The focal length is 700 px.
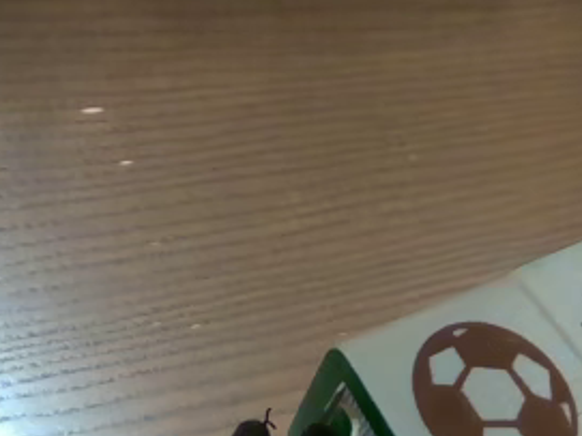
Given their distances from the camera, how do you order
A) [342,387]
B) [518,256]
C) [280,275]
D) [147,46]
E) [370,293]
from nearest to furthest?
[342,387] < [147,46] < [280,275] < [370,293] < [518,256]

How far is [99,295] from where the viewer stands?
207mm

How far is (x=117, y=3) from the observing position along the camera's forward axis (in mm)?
191

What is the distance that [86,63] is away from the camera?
0.626ft

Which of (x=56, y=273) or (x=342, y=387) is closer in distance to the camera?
(x=342, y=387)

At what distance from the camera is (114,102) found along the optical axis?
7.75 inches

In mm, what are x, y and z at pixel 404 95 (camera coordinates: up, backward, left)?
(44, -248, -40)

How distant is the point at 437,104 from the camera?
0.256 metres

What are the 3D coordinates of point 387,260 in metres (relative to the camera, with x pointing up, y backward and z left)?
(-0.016, -0.261, -0.036)

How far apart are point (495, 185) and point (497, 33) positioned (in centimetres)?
6.0

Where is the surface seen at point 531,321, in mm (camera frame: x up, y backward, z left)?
(-14, -96, -33)

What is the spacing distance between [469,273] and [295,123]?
105mm

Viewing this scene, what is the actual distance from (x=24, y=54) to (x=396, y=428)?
14.7cm

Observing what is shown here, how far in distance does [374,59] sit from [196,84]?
6.6 cm

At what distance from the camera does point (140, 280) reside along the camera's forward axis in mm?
213

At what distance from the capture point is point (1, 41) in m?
0.179

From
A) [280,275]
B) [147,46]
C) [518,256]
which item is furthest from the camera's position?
[518,256]

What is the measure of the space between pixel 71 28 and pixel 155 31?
0.93 inches

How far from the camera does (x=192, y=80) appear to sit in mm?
207

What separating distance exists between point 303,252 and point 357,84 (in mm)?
60

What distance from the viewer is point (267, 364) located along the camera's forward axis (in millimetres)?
243

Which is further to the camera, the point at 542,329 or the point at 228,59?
the point at 228,59

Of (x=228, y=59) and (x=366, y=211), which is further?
(x=366, y=211)
